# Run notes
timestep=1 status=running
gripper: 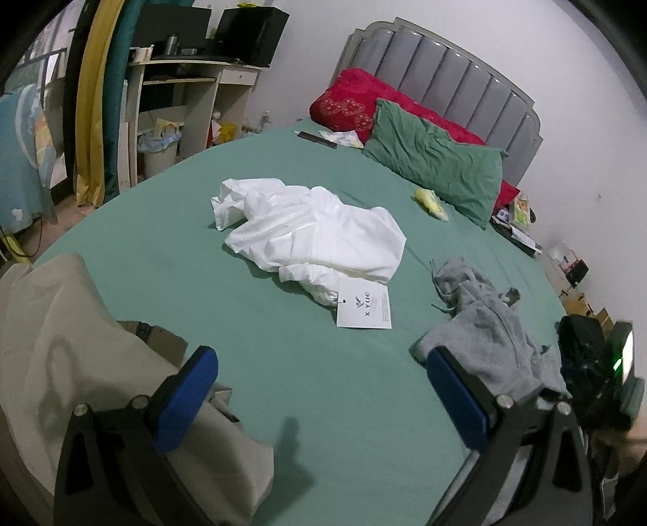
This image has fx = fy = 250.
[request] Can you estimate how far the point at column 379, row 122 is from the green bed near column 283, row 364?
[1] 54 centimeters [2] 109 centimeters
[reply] [2]
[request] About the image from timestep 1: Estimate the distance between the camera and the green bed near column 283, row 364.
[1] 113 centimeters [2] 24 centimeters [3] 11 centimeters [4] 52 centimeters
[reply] [2]
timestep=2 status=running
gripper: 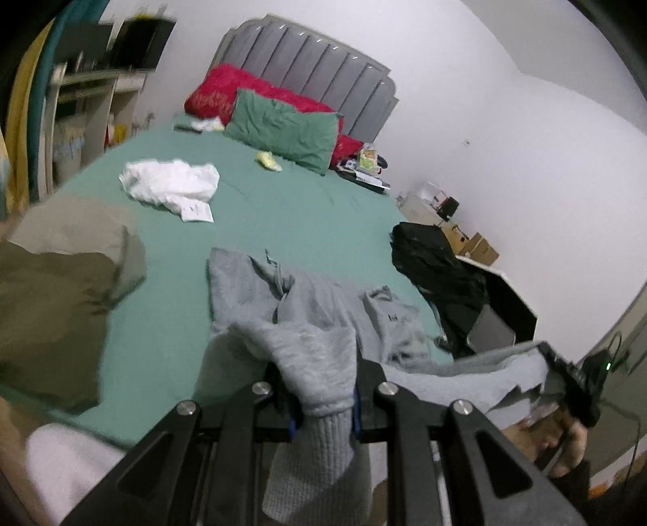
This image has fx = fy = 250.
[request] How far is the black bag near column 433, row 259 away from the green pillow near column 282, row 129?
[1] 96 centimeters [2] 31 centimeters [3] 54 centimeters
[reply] [1]
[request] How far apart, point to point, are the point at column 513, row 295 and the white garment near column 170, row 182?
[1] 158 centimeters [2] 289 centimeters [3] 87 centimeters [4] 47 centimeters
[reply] [1]
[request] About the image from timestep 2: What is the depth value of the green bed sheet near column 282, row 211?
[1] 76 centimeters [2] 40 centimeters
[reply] [1]
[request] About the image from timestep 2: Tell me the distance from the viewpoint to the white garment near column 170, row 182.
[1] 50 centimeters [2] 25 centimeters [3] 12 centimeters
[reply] [1]
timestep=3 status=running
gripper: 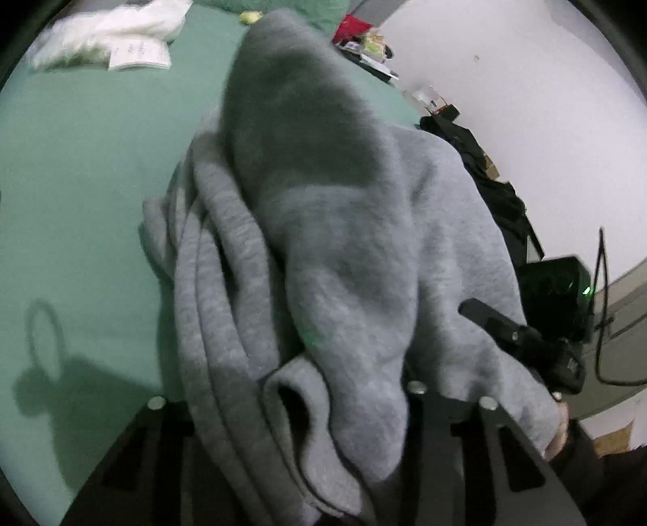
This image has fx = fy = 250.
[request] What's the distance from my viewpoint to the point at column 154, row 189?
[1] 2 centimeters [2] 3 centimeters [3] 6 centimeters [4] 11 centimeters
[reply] [4]
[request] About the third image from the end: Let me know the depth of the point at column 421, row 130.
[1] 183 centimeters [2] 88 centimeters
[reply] [2]
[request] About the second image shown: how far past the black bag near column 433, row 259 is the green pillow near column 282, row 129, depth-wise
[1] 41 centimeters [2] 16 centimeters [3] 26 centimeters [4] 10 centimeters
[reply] [3]
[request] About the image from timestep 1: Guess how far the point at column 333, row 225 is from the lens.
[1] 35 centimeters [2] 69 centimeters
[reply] [1]
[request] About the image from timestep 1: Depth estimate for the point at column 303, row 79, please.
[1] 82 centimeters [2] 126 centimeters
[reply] [2]
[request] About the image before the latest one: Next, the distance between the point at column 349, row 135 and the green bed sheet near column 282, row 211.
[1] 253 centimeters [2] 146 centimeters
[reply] [2]
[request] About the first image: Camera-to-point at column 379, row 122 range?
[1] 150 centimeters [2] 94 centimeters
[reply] [2]
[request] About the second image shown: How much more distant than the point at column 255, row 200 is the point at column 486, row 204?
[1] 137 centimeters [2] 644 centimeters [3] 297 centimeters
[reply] [1]
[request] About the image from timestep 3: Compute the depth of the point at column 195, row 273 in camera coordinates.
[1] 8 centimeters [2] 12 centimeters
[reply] [1]
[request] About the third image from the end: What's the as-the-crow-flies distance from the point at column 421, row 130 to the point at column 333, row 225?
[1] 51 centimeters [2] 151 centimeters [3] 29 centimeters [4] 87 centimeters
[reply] [4]
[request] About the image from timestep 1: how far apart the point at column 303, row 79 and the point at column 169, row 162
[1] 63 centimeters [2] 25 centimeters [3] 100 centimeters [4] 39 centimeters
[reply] [3]
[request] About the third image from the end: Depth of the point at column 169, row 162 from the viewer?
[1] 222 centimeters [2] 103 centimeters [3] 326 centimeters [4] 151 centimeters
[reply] [2]
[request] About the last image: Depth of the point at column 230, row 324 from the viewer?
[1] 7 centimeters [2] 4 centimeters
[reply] [1]
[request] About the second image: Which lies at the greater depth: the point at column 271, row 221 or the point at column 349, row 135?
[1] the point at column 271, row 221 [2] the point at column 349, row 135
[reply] [2]
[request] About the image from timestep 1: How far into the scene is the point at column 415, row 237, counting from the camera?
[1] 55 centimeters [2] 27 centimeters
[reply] [1]
